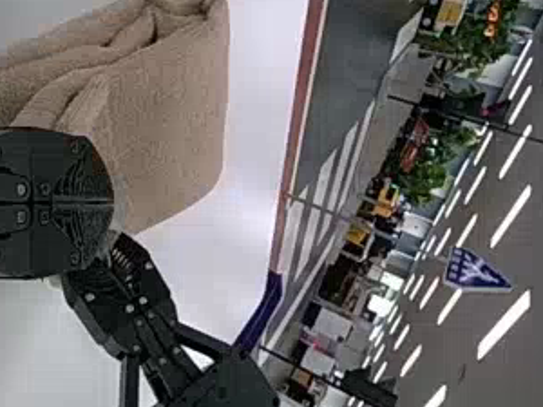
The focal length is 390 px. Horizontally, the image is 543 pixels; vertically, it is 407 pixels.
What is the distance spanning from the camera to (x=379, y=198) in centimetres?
905.0

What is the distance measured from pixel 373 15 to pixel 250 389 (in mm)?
4585

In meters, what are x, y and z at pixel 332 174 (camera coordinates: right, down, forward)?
(0.790, -0.383, 5.249)

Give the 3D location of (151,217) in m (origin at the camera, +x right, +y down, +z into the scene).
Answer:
(-0.103, 0.012, 0.330)

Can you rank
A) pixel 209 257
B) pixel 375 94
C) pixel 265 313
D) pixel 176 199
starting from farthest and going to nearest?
1. pixel 375 94
2. pixel 265 313
3. pixel 209 257
4. pixel 176 199

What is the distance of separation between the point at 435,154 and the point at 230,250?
1005.3 centimetres

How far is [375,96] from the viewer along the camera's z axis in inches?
233.84

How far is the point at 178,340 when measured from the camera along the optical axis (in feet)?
0.846

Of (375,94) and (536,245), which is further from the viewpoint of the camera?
(375,94)

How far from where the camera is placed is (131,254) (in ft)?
0.857

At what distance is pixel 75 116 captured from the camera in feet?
0.672

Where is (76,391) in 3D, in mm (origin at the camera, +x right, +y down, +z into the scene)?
(-196, 190, 379)

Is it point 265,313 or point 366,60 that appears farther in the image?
point 366,60

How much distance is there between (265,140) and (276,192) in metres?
0.166

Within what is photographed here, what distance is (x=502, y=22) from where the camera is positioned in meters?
7.724

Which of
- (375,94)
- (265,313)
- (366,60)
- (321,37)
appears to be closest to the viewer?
(265,313)

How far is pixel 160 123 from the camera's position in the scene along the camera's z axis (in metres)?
0.275

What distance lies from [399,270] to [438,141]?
3.273m

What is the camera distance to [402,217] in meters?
9.777

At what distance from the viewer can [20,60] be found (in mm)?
206

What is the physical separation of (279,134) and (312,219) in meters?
4.620

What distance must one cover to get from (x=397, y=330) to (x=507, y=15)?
266.95 inches

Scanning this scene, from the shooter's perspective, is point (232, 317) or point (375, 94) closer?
point (232, 317)
